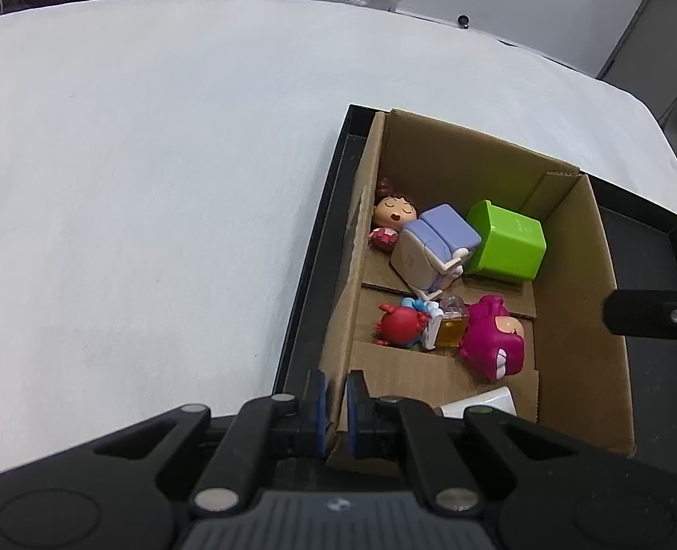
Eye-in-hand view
The white bench at (121, 190) is at a depth of 12.0 inches.
Going straight from the white bench at (121, 190) to the open cardboard box at (579, 267) covers 13.8 inches.
The distance between the camera and the open cardboard box at (579, 267) comes out to 9.2 inches.
The distance between the camera and point (451, 96) comes out to 16.9 inches.
Between point (444, 61) and point (85, 151), the more distant from the lens is point (444, 61).
Point (252, 11) has a depth from the camera of 18.8 inches.
The distance from the camera to point (274, 369) is 9.9 inches.
